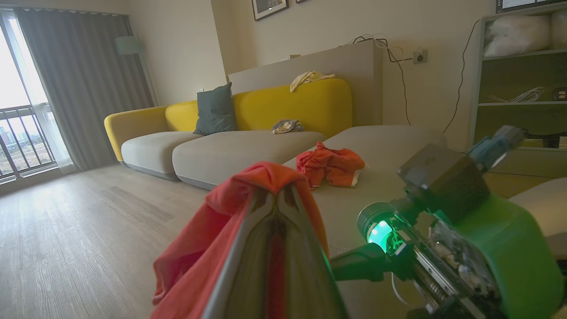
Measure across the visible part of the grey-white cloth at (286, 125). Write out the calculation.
Real size ≈ 18.8 cm
Edge pixels: (272, 127), (301, 124)
Size in the image = √((301 - 272)² + (127 - 124)²) = 29 px
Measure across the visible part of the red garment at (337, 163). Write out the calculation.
Real size ≈ 19.2 cm
Edge pixels: (296, 165), (365, 163)
Size in the image = √((365 - 296)² + (165 - 163)²) = 69 px
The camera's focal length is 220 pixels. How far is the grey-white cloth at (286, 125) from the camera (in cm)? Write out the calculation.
Depth = focal length × real size / size in the image = 220 × 18.8 / 29 = 142.6 cm
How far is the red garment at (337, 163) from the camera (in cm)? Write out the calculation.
Depth = focal length × real size / size in the image = 220 × 19.2 / 69 = 61.2 cm
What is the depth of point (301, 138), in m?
1.241
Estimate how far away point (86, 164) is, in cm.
280.9
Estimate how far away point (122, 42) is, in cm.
286.4
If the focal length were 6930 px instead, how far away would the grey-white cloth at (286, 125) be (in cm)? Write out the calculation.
Depth = focal length × real size / size in the image = 6930 × 18.8 / 29 = 4492.6 cm
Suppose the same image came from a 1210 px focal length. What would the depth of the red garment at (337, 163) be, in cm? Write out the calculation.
Depth = focal length × real size / size in the image = 1210 × 19.2 / 69 = 336.7 cm
